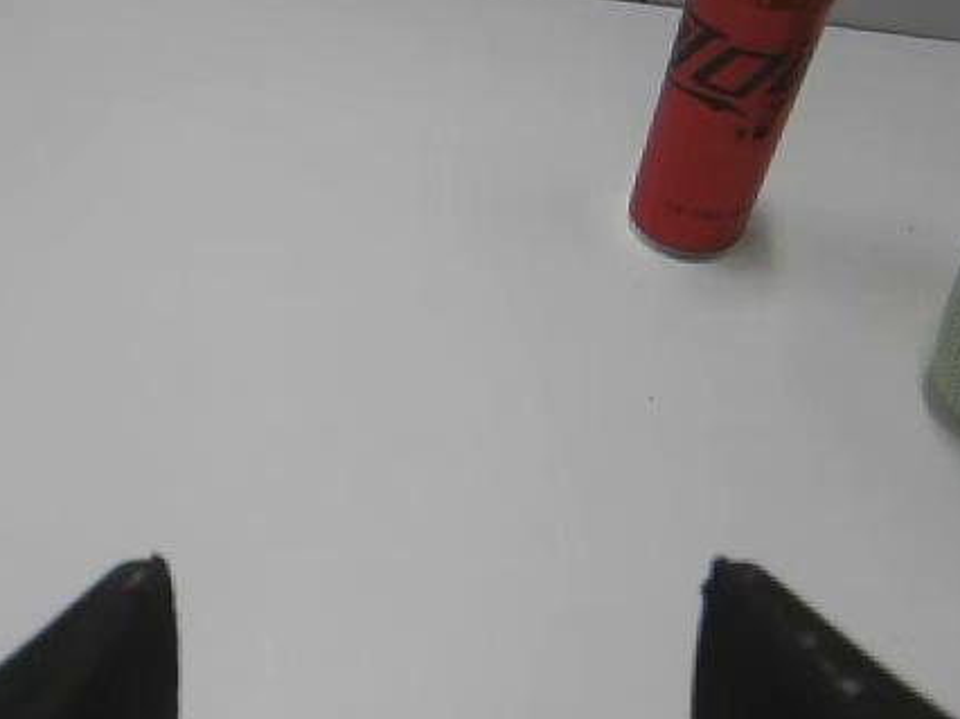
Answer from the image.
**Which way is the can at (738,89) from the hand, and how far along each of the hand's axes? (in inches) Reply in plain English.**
5.1 in to the right, 0.5 in up and 14.5 in forward in the hand's frame.

